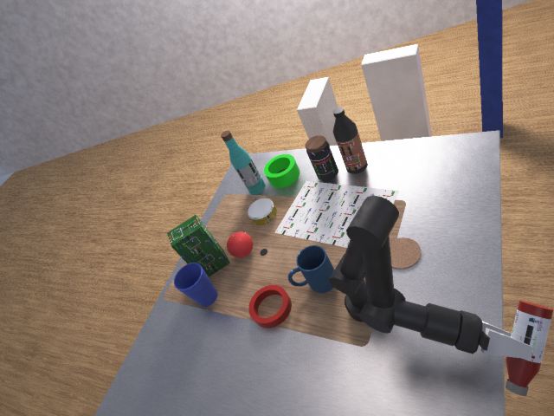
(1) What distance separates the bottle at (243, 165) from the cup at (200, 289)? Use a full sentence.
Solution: In the real scene, the bottle at (243, 165) and the cup at (200, 289) are separated by 40.7 cm, point to point.
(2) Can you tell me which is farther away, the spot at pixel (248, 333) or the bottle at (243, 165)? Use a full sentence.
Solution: Checking the spot at pixel (248, 333) against the bottle at (243, 165), the farther from the camera turns out to be the bottle at (243, 165).
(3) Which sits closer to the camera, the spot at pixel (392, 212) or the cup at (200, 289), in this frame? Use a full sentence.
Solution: Of the spot at pixel (392, 212) and the cup at (200, 289), the shallower in depth is the spot at pixel (392, 212).
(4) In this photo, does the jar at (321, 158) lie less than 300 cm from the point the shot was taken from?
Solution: yes
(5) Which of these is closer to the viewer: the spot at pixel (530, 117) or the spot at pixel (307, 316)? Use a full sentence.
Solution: Out of the spot at pixel (530, 117) and the spot at pixel (307, 316), closest to the camera is the spot at pixel (307, 316).
